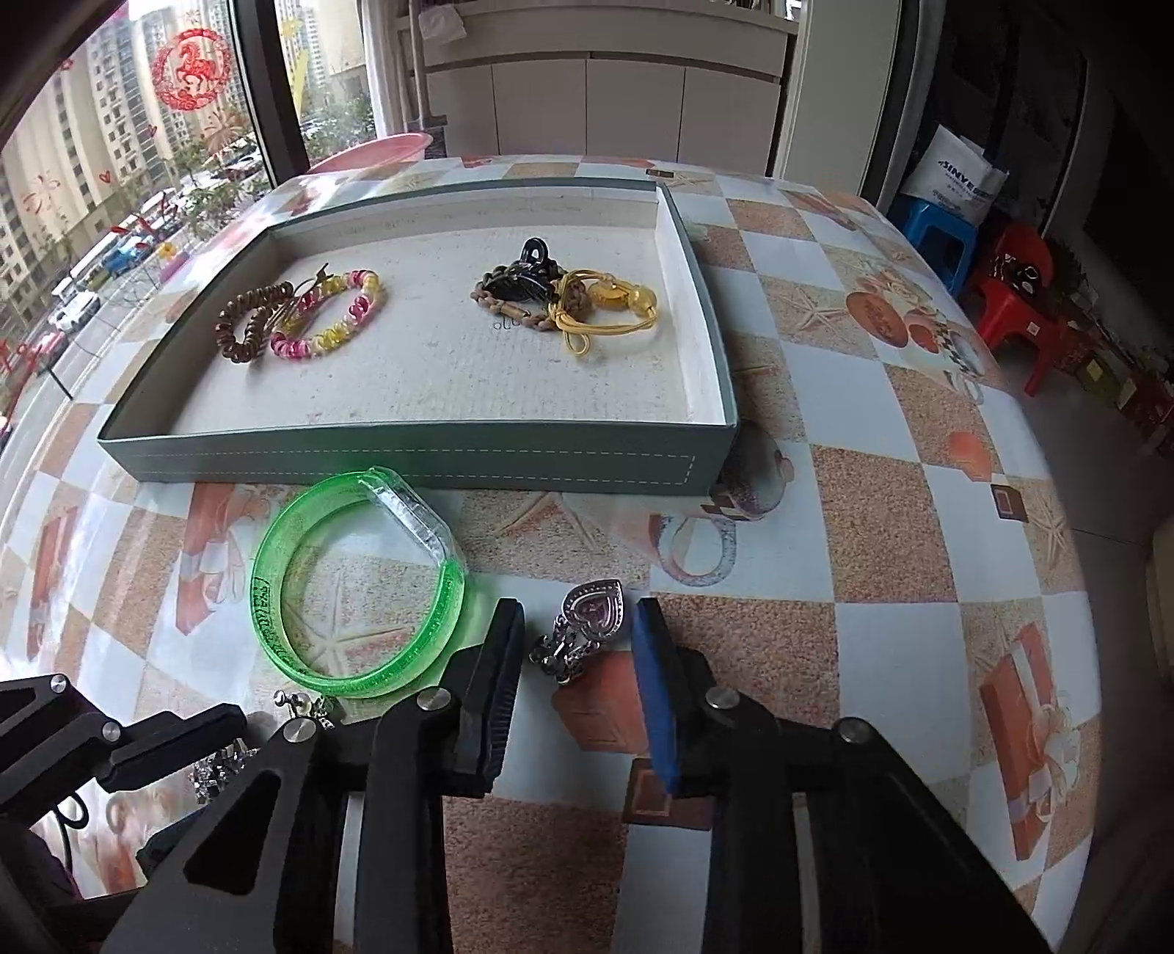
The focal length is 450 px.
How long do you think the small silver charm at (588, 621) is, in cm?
3 cm
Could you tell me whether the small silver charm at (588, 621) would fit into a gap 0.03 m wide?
Yep
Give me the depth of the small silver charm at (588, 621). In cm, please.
12 cm
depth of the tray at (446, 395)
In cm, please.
17 cm
